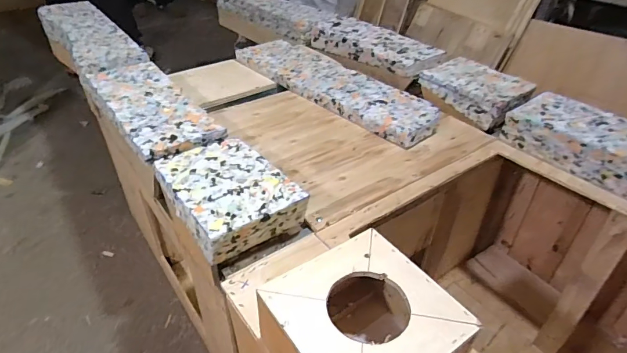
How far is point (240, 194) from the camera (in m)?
0.628
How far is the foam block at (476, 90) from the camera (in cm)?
101.4
